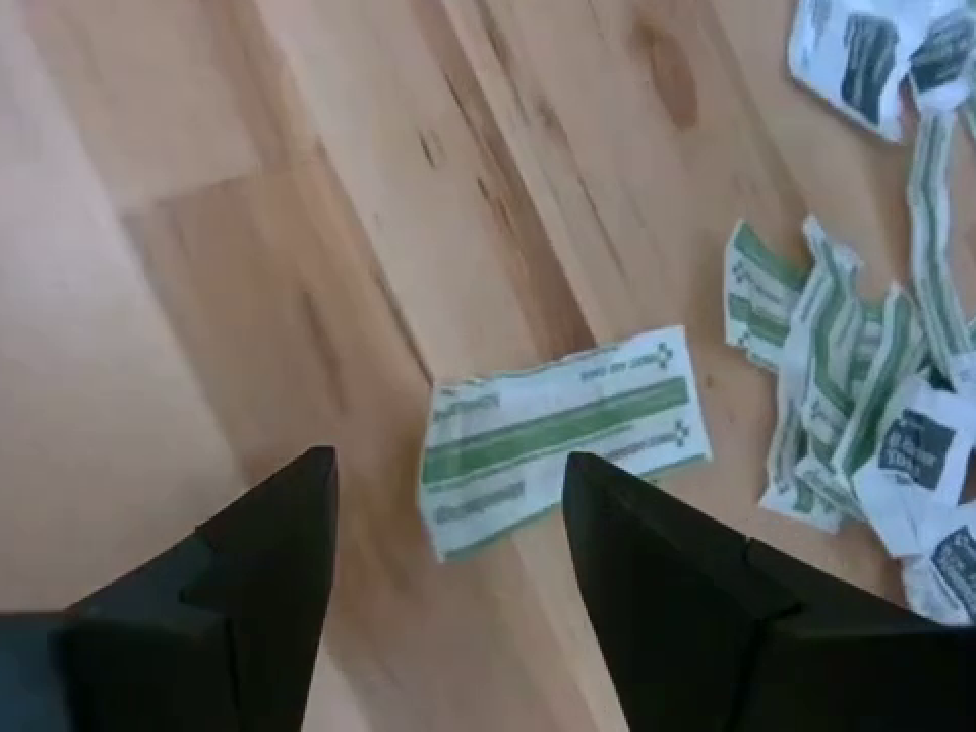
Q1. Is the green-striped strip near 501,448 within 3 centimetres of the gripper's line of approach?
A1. Yes

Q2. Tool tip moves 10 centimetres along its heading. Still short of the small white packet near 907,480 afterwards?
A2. No

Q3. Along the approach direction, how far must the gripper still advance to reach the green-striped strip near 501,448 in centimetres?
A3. Approximately 3.2 centimetres

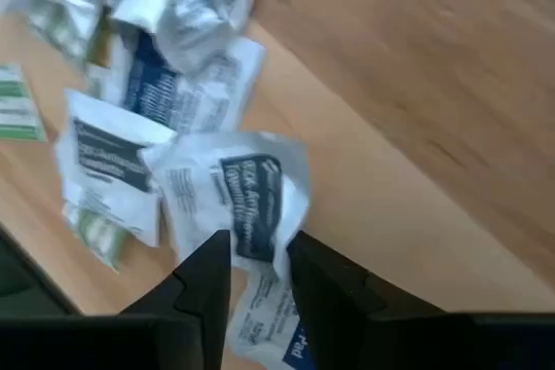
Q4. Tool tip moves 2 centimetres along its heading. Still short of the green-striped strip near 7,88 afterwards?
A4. Yes

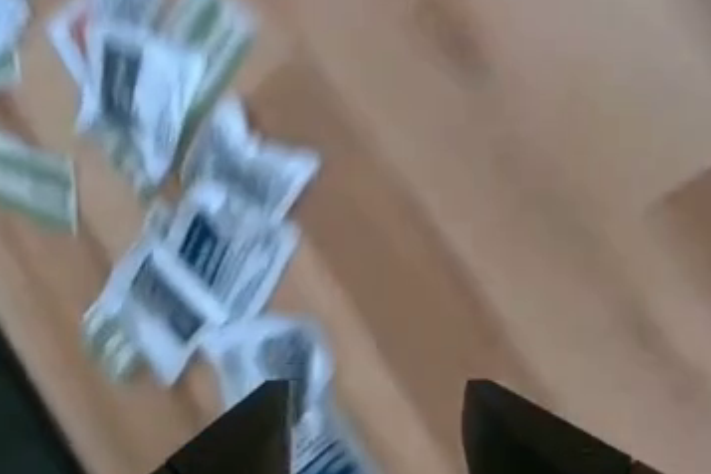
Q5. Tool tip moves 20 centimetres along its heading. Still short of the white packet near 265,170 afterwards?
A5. No

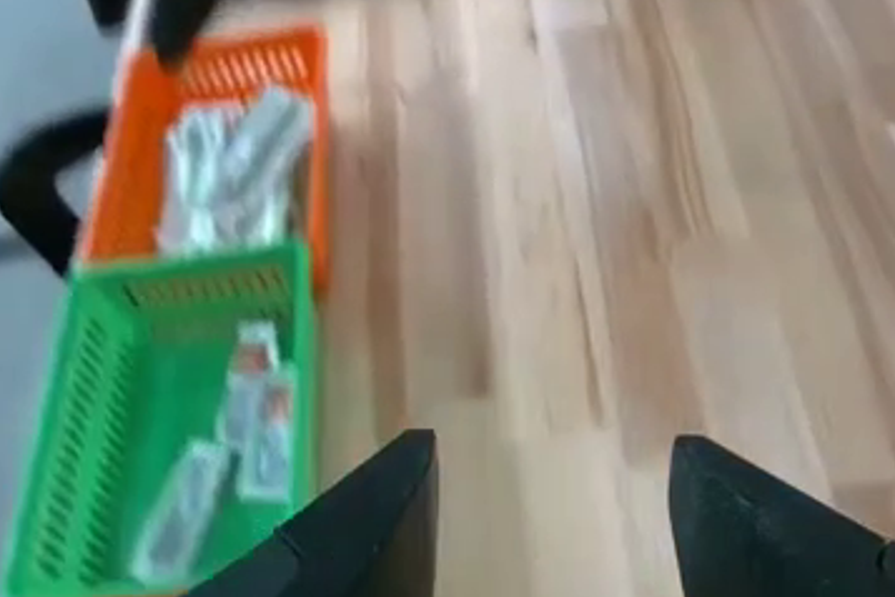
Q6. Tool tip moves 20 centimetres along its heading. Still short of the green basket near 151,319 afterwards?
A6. Yes

